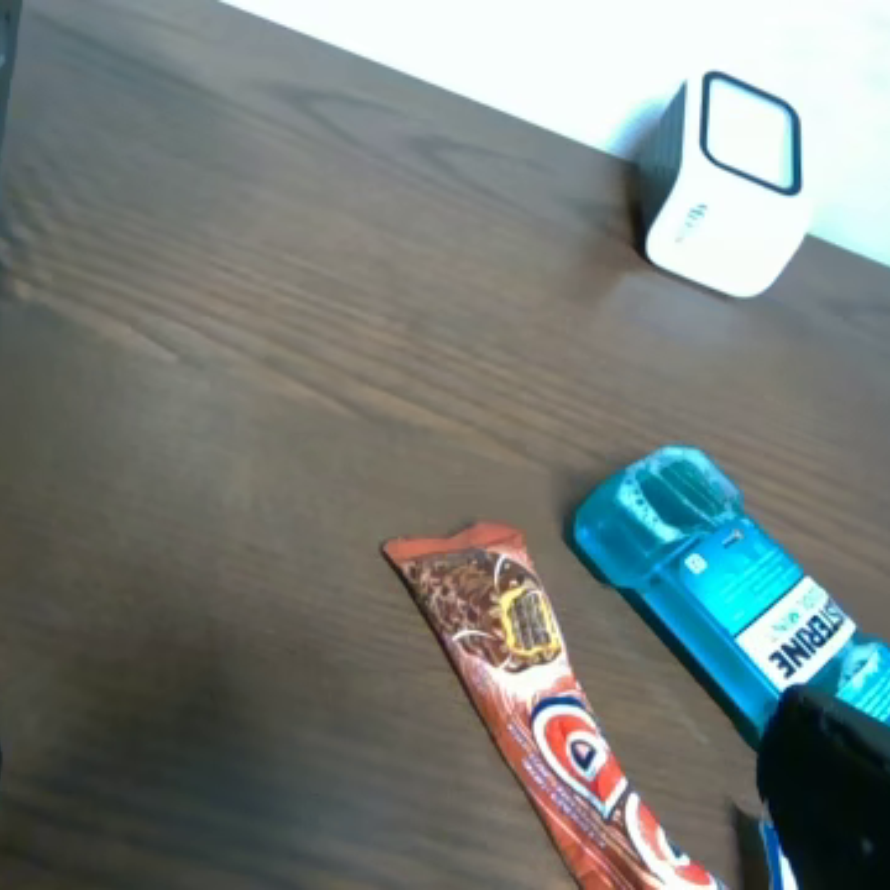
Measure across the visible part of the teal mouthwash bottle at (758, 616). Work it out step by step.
Real size: about 5.5 cm
Opposite edges: (700, 673), (805, 572)
Size in the image = sqrt((805 - 700)^2 + (673 - 572)^2) = 146 px
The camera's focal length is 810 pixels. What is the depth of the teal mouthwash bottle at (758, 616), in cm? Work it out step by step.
Distance from the camera = focal length * real size / size in the image = 810 * 5.5 / 146 = 30.5 cm
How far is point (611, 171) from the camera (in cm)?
56.7
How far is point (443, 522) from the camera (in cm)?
30.3
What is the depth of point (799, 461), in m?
0.414
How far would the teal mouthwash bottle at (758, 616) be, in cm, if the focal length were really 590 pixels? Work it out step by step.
Distance from the camera = focal length * real size / size in the image = 590 * 5.5 / 146 = 22.2 cm
